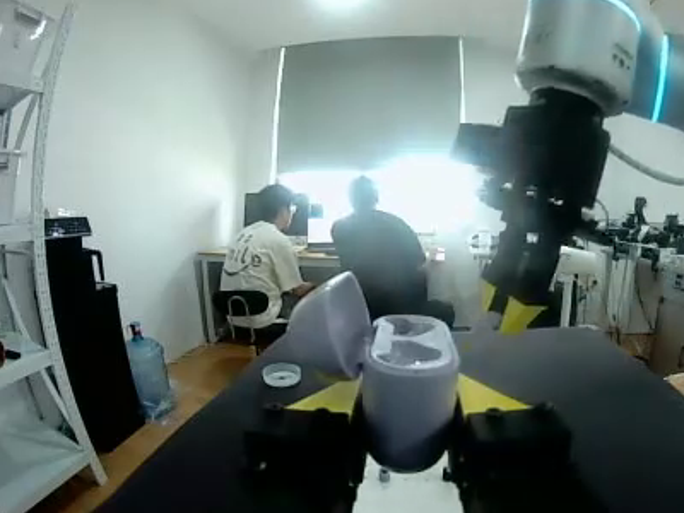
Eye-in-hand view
- Let me know the depth of the open case at x=407, y=373.
Options: 0.30 meters | 0.08 meters | 0.16 meters
- 0.08 meters
- What's the camera depth reading for the spot at x=469, y=277?
Options: 5.06 meters | 2.47 meters | 0.59 meters | 1.21 meters
- 2.47 meters
- checking depth order, the spot at x=224, y=135 or the spot at x=638, y=265 nearer the camera?
Options: the spot at x=224, y=135 | the spot at x=638, y=265
- the spot at x=638, y=265
- Depth of the spot at x=168, y=433 from the viewer?
Options: 3.06 meters | 1.44 meters
- 1.44 meters
- Based on this photo, what's the distance between the spot at x=356, y=240 and the open case at x=407, y=373?
Options: 3.15 meters | 1.81 meters
- 1.81 meters
